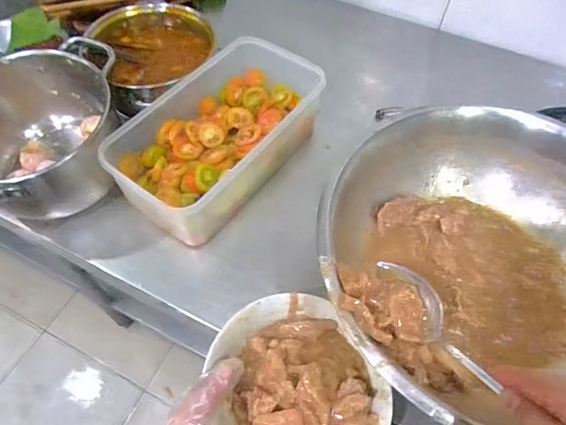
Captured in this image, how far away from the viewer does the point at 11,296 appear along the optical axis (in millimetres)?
1471

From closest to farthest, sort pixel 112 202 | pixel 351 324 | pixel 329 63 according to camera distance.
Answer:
pixel 351 324, pixel 112 202, pixel 329 63

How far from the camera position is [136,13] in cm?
65.5

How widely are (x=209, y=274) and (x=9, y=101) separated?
36.2cm

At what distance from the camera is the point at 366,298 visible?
35.2 centimetres

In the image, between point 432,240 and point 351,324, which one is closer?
point 351,324

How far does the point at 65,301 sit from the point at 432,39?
1.426 m

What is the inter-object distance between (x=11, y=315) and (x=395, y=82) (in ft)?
4.869

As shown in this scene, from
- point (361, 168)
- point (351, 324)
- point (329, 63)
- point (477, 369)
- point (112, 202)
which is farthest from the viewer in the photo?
point (329, 63)

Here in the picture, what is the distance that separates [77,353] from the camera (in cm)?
142.7

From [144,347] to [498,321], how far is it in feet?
4.169

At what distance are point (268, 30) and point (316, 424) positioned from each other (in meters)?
0.677

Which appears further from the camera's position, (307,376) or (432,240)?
(432,240)

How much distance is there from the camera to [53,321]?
144.3 centimetres

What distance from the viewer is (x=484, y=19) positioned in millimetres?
803

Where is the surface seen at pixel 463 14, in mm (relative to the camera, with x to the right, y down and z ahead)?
(357, -392, 810)

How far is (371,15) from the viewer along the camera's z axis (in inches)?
31.48

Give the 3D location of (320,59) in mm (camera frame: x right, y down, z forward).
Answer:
(68, -277, 740)

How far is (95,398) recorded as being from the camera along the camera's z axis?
1374 mm

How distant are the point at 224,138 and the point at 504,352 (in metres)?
0.450

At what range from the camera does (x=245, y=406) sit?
383mm

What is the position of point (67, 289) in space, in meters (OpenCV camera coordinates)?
(-0.775, 0.277, 1.467)
